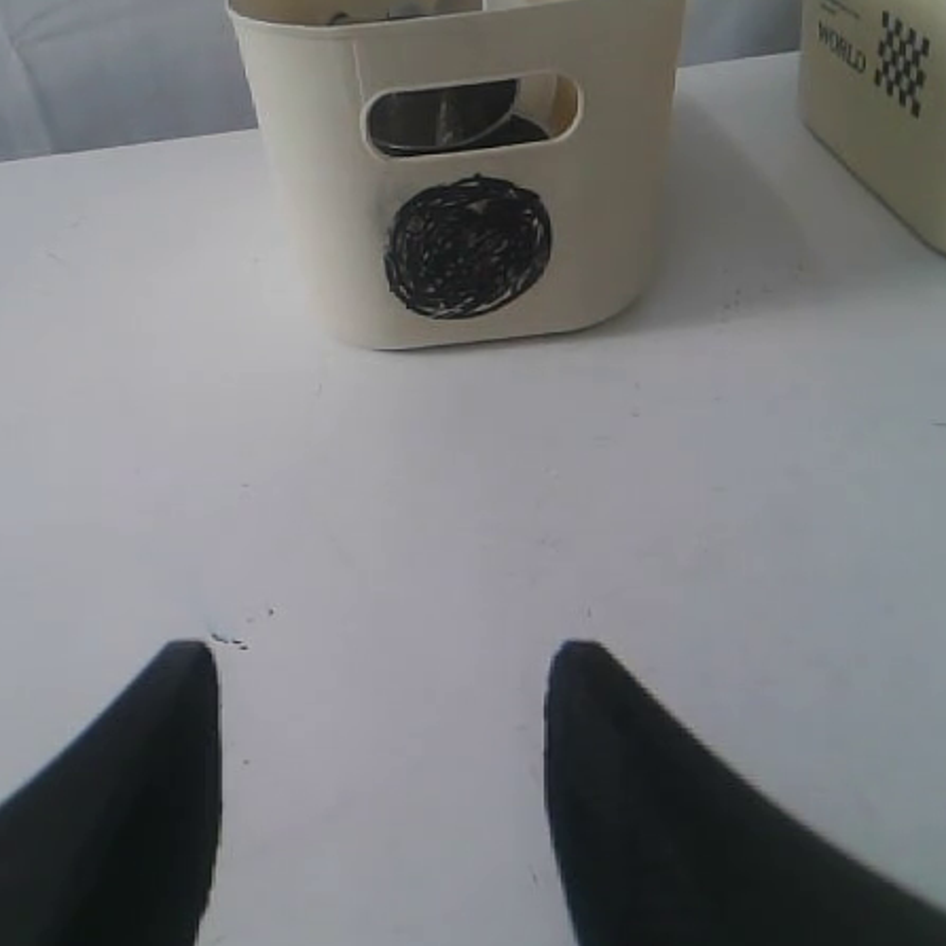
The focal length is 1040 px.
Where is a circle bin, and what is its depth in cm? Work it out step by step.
Pixel: (629, 189)
Endpoints: (274, 164), (665, 164)
Apparent size = 665 - 274 = 391 px
True size ~ 15.5 cm
Depth = focal length * true size / apparent size = 1040 * 15.5 / 391 = 41.2 cm
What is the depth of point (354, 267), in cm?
42.2
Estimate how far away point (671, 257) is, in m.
0.496
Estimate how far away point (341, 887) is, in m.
0.261
